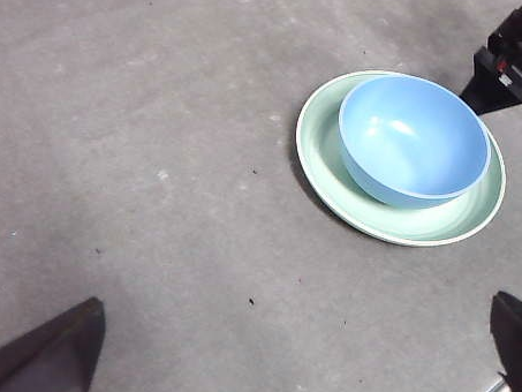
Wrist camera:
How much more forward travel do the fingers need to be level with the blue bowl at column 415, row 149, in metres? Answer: Close to 0.380 m.
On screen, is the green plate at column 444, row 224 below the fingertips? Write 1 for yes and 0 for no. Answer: 0.
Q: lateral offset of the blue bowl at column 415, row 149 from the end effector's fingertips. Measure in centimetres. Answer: I'd say 11.0 cm to the right.
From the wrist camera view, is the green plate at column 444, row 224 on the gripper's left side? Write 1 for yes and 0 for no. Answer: 0
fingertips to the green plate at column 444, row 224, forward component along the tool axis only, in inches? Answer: That'd be 12.8 in.
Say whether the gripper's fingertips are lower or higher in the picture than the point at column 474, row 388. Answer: The gripper's fingertips are higher in the picture.
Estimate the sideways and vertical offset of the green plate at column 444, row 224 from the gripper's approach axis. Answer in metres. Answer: Shift 0.129 m to the right and 0.129 m down.
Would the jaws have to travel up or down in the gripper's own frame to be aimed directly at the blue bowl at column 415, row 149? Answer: In the end effector's frame, pointing straight at the blue bowl at column 415, row 149 requires the gripper to move down.
